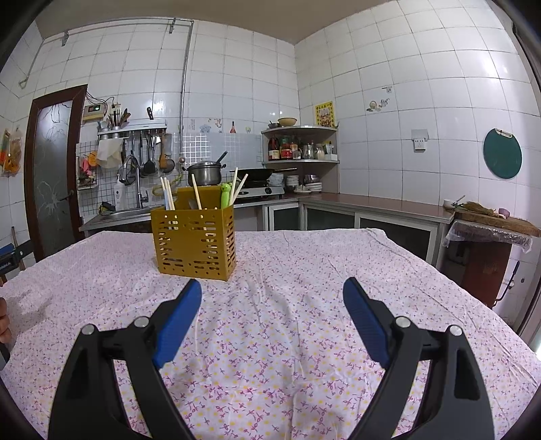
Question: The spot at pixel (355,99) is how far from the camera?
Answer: 1.59 m.

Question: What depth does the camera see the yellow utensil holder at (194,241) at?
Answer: 0.36 m.

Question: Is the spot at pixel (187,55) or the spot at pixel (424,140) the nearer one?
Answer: The spot at pixel (424,140).

